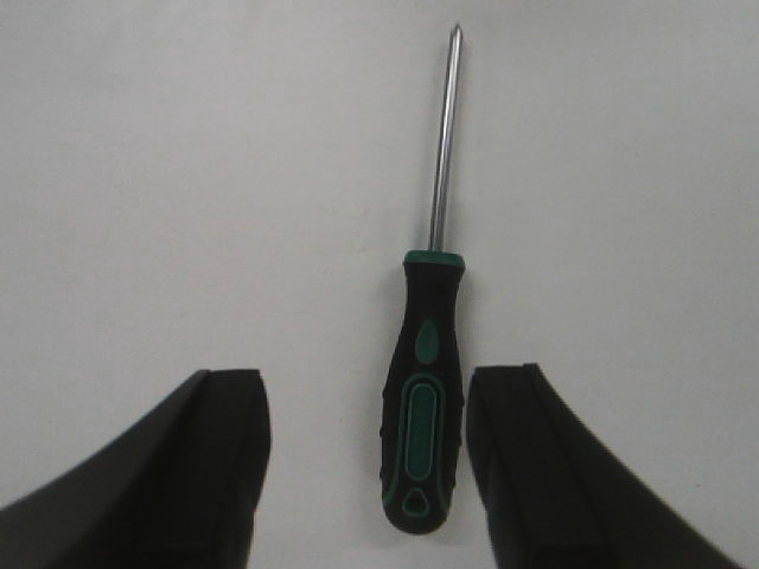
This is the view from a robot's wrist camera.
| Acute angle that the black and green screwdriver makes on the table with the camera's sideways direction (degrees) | 86 |
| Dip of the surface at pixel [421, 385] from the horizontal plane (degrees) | 7 |
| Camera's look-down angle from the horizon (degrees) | 82 |
